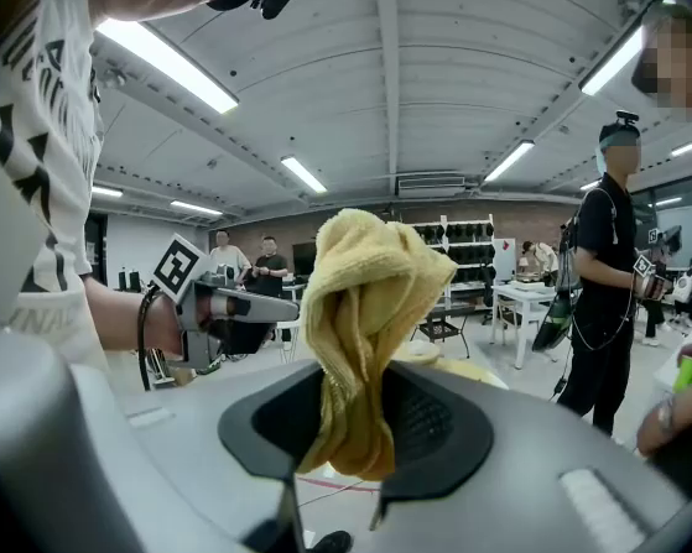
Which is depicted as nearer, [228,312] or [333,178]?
[228,312]

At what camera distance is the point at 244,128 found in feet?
5.74

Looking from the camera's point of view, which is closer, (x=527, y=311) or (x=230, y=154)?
(x=527, y=311)

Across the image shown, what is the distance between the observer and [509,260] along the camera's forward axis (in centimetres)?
303.1

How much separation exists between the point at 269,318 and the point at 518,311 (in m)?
2.50

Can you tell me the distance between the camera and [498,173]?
2264mm

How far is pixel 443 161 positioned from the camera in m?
2.72

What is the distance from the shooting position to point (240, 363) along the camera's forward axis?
222.1 centimetres

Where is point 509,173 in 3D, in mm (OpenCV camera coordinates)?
(3488, -2182, 2798)

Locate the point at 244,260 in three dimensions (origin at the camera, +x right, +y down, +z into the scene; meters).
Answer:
(-1.657, -0.249, 2.839)

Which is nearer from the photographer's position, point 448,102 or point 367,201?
point 448,102

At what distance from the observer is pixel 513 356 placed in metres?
1.65

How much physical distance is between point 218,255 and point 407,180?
11.628 feet

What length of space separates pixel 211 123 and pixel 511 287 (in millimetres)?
4163

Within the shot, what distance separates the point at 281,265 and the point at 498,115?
3.67 m

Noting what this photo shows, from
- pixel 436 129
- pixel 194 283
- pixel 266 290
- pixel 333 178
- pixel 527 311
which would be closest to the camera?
pixel 194 283

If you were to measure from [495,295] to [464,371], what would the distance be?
6.675 feet

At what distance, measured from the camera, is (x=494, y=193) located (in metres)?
3.23

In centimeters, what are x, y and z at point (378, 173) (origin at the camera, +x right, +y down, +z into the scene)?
(60.6, -198.4, 324.8)

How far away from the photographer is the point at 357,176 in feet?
10.96

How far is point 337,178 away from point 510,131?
3102 millimetres

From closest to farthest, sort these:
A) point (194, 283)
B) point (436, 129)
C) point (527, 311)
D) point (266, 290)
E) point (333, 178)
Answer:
1. point (194, 283)
2. point (527, 311)
3. point (436, 129)
4. point (266, 290)
5. point (333, 178)

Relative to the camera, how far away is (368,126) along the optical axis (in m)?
1.95
